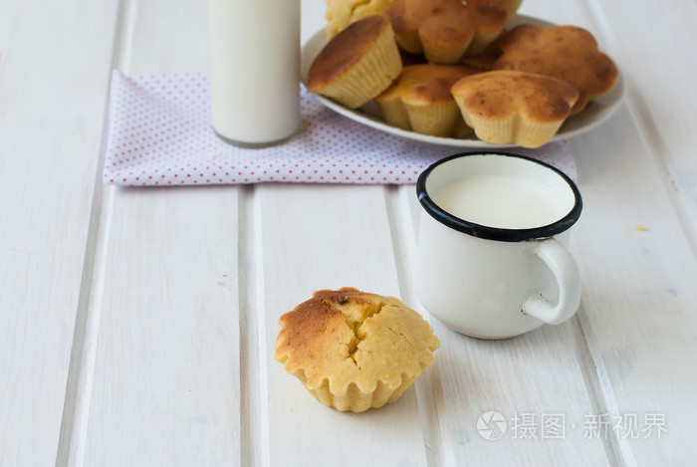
The distance separating the fluted muffin located at (514, 106) and the golden brown muffin located at (353, 347) is roughly 0.205 metres.
Along the optical axis, the pink polka dot cloth located at (203, 158) lies beyond the white enamel mug located at (497, 243) by 0.168 metres.
The white ceramic plate located at (375, 119) and the golden brown muffin located at (353, 347) differ in depth, and the closer of them is the golden brown muffin.
The distance from the camera to the fluted muffin located at (514, 106) is 0.718 metres.
Of the surface at (30, 359) and the surface at (114, 217), the lower depth value goes to the surface at (30, 359).
In camera coordinates, the surface at (99, 313) has a depth of 0.649 metres.
